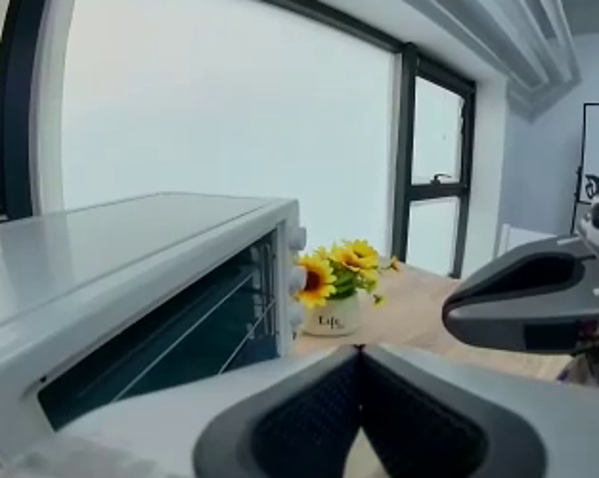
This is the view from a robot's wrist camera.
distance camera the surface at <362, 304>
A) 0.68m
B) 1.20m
A
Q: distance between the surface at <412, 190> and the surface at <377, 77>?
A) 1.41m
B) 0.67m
B
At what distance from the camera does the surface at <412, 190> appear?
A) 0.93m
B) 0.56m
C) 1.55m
C
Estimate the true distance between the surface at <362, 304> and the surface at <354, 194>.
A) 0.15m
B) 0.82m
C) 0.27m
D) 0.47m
B
